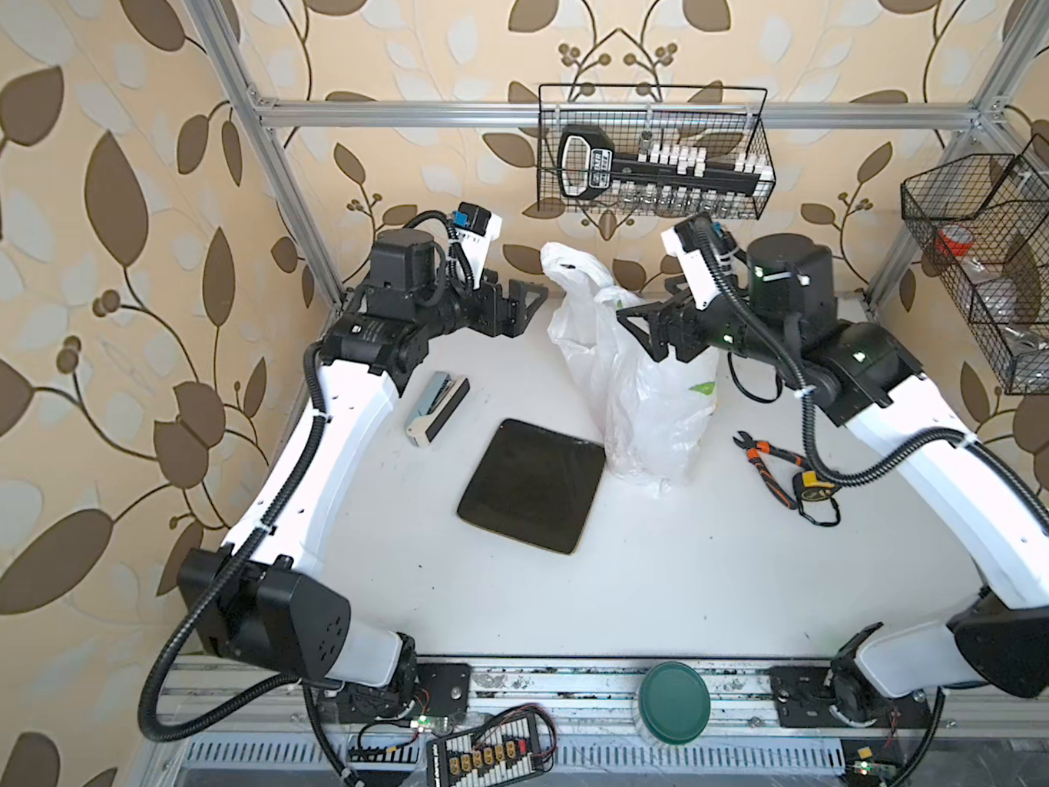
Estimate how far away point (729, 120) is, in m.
0.923
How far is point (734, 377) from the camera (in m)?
0.622
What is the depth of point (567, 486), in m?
0.937
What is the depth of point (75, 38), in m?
0.631
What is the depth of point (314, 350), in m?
0.526
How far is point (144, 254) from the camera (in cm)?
72.4
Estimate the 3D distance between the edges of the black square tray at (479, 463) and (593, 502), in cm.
20.6
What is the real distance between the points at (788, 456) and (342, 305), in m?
0.968
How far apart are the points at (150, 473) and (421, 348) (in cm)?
47.6
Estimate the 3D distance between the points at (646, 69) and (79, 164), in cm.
76.1
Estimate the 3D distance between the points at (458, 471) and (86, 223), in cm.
58.9
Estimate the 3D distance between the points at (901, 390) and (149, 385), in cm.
86.6
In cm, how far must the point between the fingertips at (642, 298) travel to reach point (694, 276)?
8.3
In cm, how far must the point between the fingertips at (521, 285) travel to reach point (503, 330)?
9.4
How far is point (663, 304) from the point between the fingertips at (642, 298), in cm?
10.1
